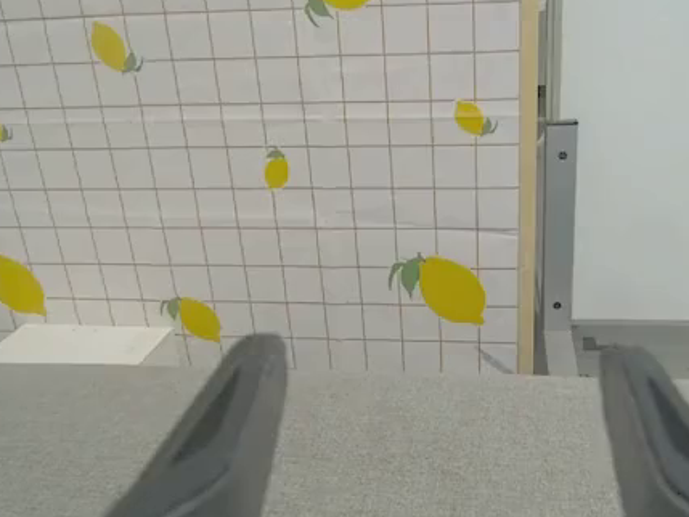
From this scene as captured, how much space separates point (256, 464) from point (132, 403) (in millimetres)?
384

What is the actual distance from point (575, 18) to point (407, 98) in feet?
0.88

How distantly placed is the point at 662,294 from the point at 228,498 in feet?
3.60

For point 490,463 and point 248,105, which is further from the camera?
point 248,105

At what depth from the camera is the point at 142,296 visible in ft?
3.47

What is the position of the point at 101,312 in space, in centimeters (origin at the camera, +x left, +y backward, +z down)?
(31.8, -108.1, 7.3)

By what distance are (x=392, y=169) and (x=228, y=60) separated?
0.22 metres

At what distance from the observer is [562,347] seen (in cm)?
103.4

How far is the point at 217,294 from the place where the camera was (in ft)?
3.39

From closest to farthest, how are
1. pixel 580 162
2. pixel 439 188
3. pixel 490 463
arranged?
pixel 490 463 < pixel 439 188 < pixel 580 162

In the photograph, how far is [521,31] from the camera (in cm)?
83.4

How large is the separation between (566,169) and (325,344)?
38.6cm

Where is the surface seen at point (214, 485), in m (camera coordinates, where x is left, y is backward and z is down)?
(0.014, -0.087, 0.025)

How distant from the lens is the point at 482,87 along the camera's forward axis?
0.86 metres

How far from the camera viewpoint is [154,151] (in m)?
0.98

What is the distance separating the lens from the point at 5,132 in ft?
3.31

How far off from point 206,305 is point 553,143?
49.3 centimetres

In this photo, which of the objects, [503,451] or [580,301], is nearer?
[503,451]

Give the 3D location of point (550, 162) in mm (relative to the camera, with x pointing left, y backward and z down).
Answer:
(-266, -1006, -122)

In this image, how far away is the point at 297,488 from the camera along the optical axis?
36.2cm

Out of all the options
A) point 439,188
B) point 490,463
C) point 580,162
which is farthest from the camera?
point 580,162

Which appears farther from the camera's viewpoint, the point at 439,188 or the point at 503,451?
the point at 439,188

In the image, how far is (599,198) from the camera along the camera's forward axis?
1.05 metres
